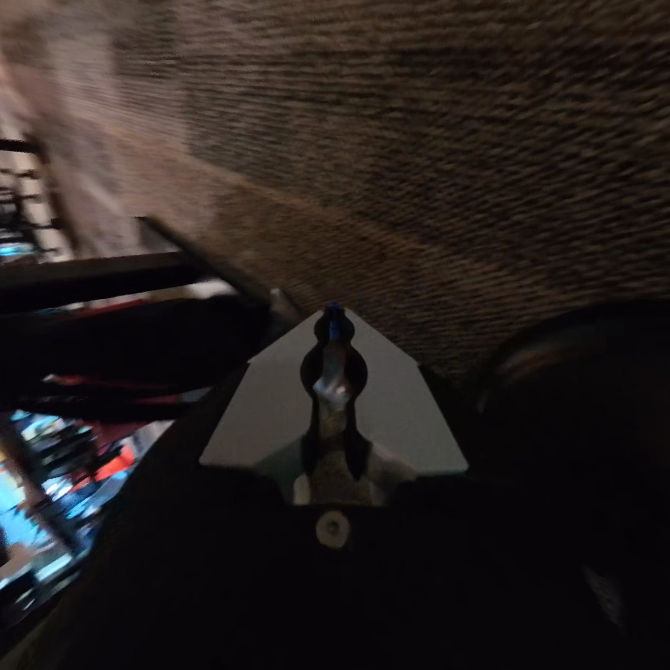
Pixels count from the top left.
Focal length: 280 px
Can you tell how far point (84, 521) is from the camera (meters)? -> 2.743 m
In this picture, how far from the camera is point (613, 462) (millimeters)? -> 193 mm
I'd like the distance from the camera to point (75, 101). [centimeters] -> 87.5 cm
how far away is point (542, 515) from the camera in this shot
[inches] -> 2.2 in
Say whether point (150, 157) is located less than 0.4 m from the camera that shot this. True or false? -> false
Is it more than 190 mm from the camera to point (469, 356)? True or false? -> true
